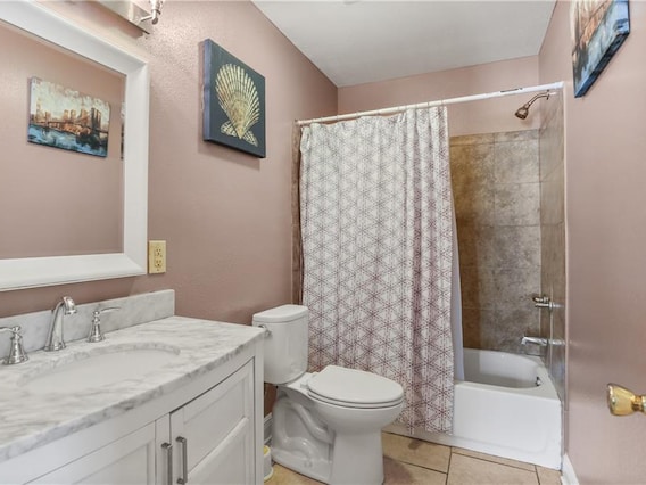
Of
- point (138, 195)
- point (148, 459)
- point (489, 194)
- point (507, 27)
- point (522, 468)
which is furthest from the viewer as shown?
point (489, 194)

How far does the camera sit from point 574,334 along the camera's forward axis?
155 cm

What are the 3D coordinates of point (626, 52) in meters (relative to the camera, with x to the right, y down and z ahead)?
(0.81, -0.50, 0.98)

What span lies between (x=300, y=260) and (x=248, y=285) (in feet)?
1.82

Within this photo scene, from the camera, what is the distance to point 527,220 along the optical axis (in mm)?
2489

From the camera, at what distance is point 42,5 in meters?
1.01

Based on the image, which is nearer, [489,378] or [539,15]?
[539,15]

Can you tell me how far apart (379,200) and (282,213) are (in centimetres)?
59

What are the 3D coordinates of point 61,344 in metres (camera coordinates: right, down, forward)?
(-0.74, 0.29, 1.01)

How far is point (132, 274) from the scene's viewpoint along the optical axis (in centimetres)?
126

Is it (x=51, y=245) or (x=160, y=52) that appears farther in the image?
(x=160, y=52)

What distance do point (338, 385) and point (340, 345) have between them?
20.9 inches

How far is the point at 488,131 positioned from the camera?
260 centimetres

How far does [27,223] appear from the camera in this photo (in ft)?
3.30

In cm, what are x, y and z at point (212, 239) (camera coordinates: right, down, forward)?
(-51, -1, 166)

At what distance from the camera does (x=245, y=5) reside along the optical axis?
1885 mm

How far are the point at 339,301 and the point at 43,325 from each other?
1503mm

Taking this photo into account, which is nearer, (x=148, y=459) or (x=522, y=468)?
(x=148, y=459)

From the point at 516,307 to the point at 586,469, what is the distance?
1204 millimetres

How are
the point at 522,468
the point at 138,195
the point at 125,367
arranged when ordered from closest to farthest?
the point at 125,367 < the point at 138,195 < the point at 522,468

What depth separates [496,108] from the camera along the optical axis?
259 cm

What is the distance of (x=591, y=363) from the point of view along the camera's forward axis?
1315mm

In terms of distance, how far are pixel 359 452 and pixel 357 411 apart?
0.27 m
